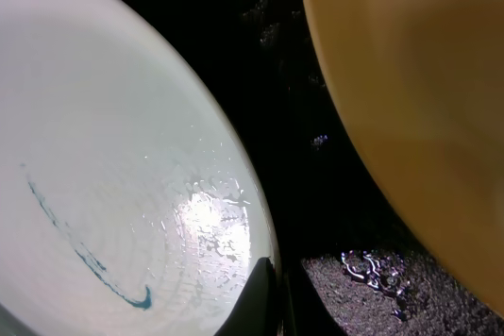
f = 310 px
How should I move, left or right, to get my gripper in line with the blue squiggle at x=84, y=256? left
